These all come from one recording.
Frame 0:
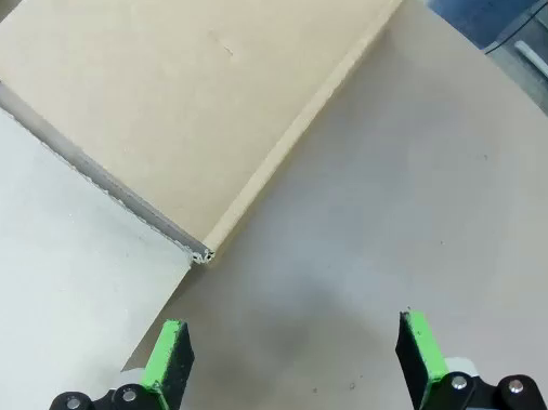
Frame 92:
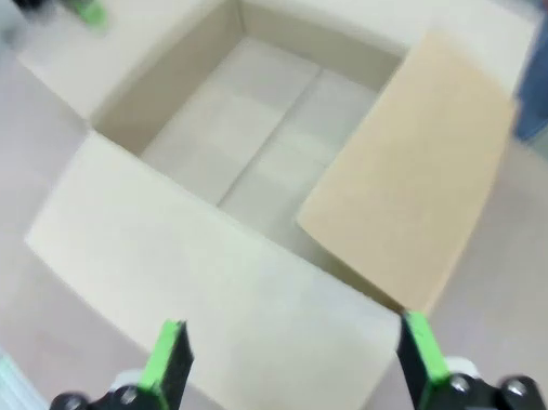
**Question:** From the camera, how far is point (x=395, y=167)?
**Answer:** Approx. 0.26m.

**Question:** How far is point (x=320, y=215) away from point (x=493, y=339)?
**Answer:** Approx. 0.22m.

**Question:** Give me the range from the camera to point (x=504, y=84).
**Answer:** Approx. 0.29m.

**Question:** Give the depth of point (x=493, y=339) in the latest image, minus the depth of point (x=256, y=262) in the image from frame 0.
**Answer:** 0.08m.

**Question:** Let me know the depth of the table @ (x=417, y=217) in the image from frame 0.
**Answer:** Approx. 0.23m.

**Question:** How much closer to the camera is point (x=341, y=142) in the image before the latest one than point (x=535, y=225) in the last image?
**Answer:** 0.09m.

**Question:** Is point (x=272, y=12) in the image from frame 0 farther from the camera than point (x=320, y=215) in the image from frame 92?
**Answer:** No.

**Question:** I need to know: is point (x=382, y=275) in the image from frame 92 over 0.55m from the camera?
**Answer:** No.

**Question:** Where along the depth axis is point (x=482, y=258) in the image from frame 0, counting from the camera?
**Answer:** Approx. 0.23m.

